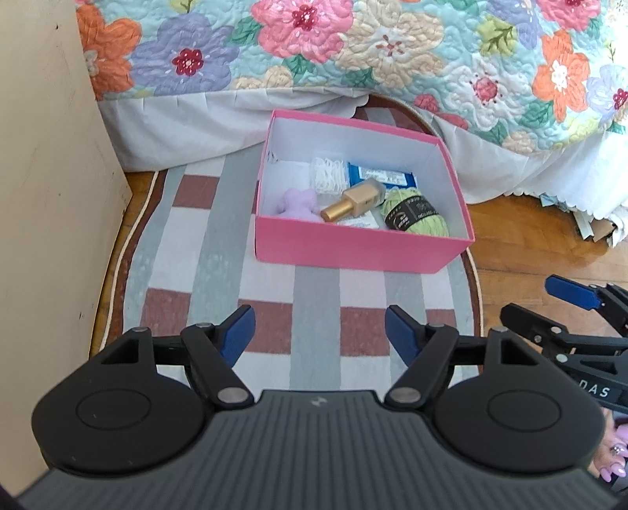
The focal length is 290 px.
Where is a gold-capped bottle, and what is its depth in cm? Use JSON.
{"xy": [355, 202], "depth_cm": 42.6}
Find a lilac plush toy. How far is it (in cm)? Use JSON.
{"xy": [298, 202], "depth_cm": 42.5}
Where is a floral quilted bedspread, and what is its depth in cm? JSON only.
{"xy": [393, 51], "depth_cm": 35.2}
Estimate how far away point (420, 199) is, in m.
0.427
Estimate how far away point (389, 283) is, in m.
0.429
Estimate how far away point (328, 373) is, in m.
0.345
